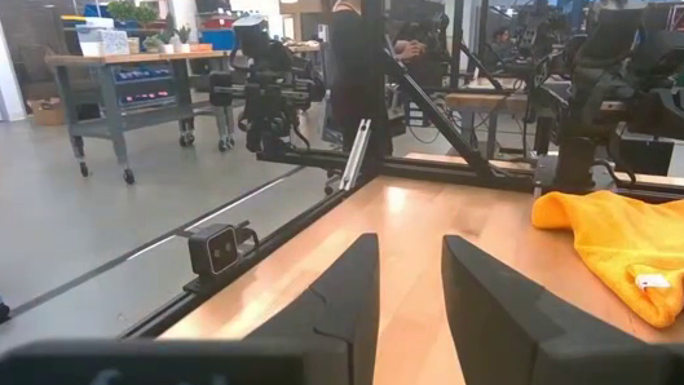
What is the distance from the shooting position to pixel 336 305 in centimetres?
7.0

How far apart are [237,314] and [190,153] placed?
12.405ft

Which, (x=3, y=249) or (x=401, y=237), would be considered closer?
(x=401, y=237)

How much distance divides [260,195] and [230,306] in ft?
8.142

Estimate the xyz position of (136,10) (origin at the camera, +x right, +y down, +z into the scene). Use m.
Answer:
(-1.903, -1.687, 3.980)

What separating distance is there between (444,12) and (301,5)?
2.767 m

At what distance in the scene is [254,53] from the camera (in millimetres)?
865

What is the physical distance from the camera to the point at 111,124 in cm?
314.9

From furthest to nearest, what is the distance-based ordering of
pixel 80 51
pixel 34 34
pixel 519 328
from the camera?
pixel 34 34
pixel 80 51
pixel 519 328

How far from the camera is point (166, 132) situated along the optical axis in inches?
188.41

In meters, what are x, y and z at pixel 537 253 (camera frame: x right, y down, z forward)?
(0.243, 0.076, 0.507)

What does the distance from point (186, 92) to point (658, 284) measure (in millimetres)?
3682

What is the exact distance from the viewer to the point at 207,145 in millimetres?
4185

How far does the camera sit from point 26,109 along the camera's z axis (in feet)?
13.949

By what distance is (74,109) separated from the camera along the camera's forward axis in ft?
11.026

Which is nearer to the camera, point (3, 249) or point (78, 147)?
point (3, 249)

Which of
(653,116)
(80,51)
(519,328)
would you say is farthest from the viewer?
(80,51)

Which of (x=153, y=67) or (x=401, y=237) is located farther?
(x=153, y=67)

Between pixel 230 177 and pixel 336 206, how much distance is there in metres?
2.680

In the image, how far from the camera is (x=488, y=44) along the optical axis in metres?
2.365

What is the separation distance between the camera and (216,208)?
2.633m

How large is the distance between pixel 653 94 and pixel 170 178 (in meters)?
3.201

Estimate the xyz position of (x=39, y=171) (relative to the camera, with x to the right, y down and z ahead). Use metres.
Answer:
(-2.418, -0.170, 3.464)
